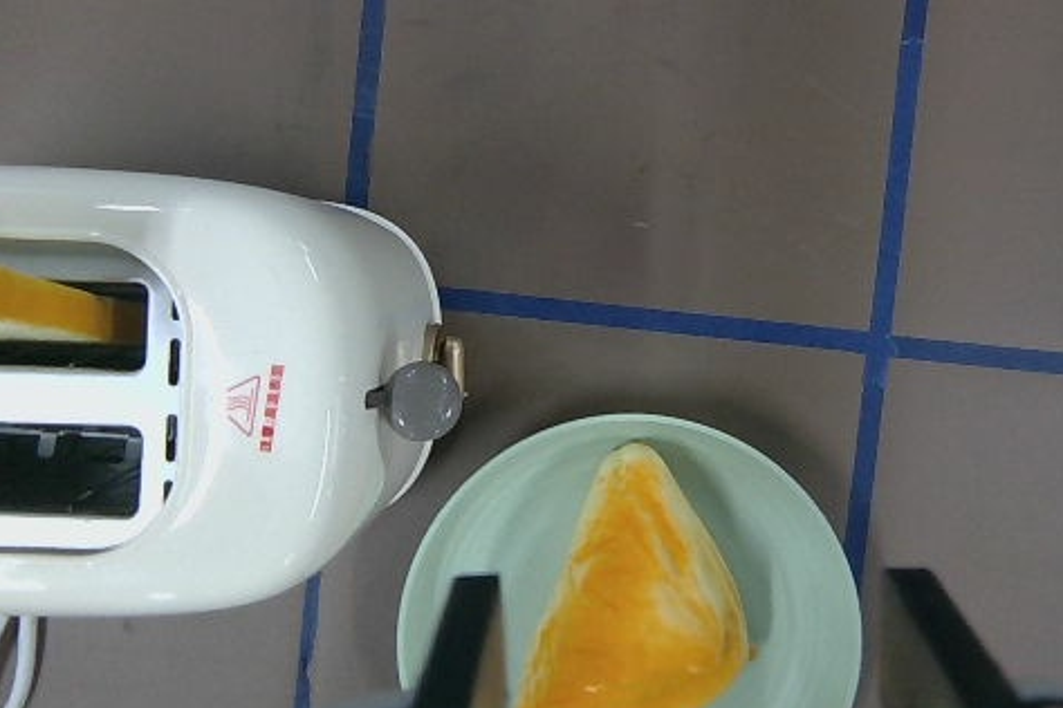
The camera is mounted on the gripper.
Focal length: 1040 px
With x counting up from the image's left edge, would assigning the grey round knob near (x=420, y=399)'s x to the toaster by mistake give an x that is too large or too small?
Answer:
too large
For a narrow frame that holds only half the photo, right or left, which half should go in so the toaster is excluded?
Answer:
right
